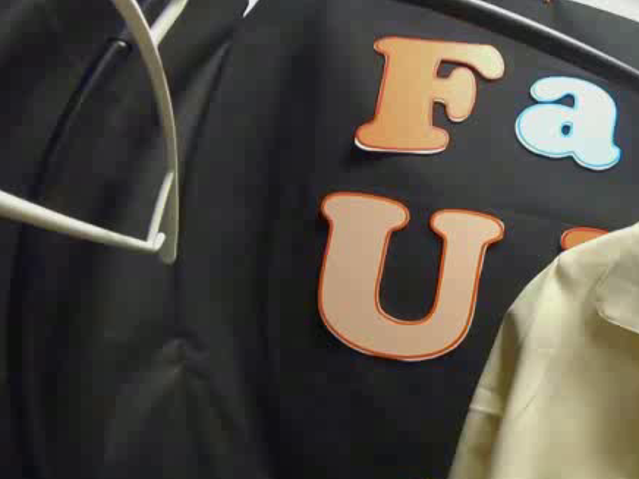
### how about point column 576, row 10, is it farther than 19 inches from the camera
(Y/N)
Y

### Checking: how far is point column 400, row 450 from my camera right now? Round it. Spell it out.
thirty-one inches

### What is the true 3D distance from point column 302, row 403 to point column 267, row 369? Round it. Spell it out.
four inches

### How far off is point column 267, row 369 from whoever took this picture? Round it. Spell it out.
thirty-five inches

### For the log: distance between point column 576, row 10 and point column 589, row 410? Round it. Spell it out.
forty-one inches

### Which object has the greater depth, point column 302, row 403 or point column 586, row 405?
point column 302, row 403

### Between point column 400, row 450 and point column 356, row 65, how far is it? Round it. Spell it out.
thirty-four inches

### Depth estimate for point column 356, row 65, please. Round it. Spell it out.
thirty-seven inches

